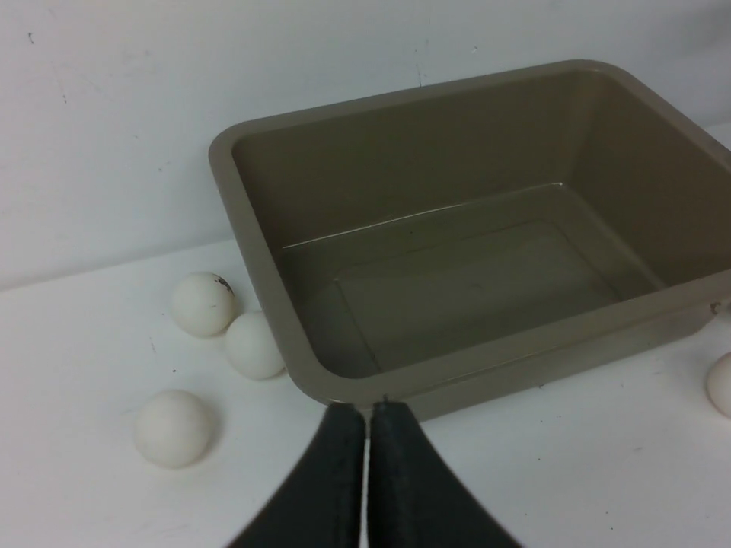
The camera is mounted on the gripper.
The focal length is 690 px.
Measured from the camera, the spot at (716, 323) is four hundred seventy-nine millimetres away.
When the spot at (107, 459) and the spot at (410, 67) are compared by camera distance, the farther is the spot at (410, 67).
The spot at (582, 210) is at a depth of five hundred thirty-seven millimetres.
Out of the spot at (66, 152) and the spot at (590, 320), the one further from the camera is the spot at (66, 152).
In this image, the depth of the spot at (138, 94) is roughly four hundred four millimetres.
